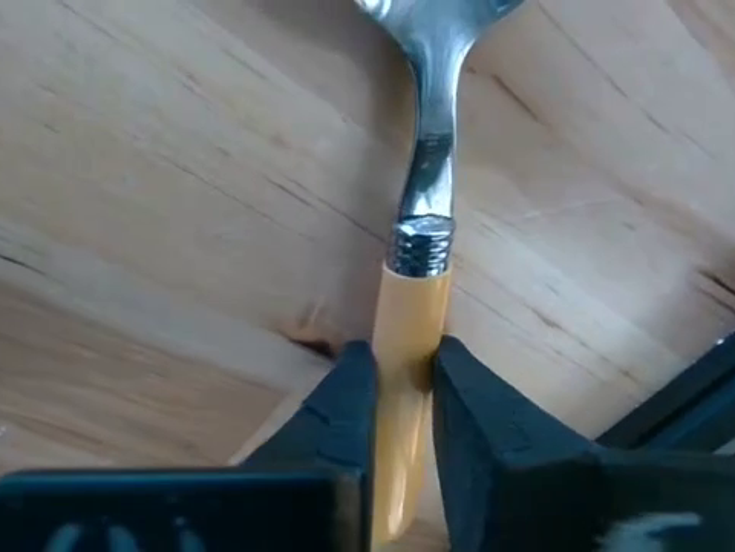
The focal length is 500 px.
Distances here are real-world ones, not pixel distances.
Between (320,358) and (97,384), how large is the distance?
0.05 m

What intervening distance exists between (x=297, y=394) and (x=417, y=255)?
4.7 centimetres

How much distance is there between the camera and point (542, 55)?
8.2cm

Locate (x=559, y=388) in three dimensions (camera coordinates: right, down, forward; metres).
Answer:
(0.049, 0.029, 0.129)

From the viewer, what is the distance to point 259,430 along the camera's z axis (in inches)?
4.60

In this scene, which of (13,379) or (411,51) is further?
(13,379)

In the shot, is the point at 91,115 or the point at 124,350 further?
the point at 124,350

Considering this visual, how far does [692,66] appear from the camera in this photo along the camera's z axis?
0.09 meters

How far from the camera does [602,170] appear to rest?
96 mm

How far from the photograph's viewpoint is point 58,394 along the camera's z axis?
9.9 cm

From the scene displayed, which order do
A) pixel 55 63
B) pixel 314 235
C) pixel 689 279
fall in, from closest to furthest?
1. pixel 55 63
2. pixel 314 235
3. pixel 689 279

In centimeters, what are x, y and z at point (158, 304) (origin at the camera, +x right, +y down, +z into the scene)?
(-4.0, 0.5, 9.3)

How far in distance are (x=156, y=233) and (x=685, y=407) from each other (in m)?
0.14

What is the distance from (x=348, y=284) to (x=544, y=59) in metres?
0.05

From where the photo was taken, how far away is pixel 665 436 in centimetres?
13.3

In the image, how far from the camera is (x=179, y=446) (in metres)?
0.12

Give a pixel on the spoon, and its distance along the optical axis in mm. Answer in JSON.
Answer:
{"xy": [421, 230], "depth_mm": 85}

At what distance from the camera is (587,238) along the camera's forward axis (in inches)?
4.10
